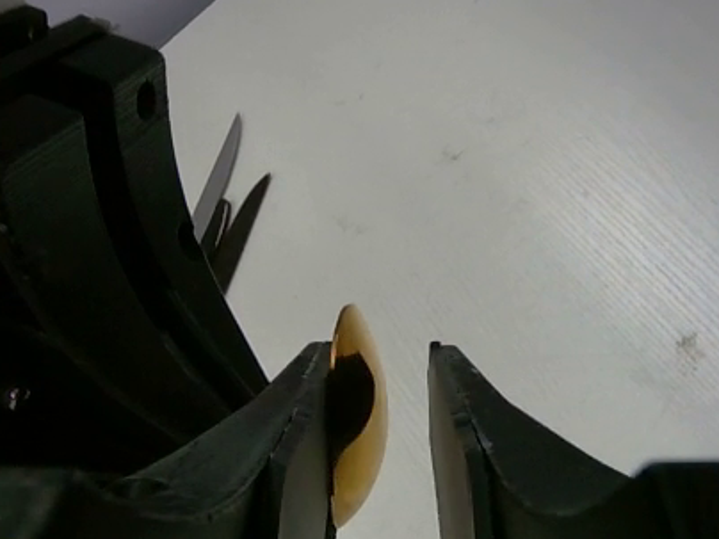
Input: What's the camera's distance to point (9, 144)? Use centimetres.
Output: About 10.4 centimetres.
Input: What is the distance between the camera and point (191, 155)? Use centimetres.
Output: That's 57.2 centimetres.
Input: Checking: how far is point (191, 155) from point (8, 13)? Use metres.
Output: Around 0.452 metres, point to point.
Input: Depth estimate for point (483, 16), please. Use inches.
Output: 19.8 inches.
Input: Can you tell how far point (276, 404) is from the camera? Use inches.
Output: Somewhere near 4.1 inches.
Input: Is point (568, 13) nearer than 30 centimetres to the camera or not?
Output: No.
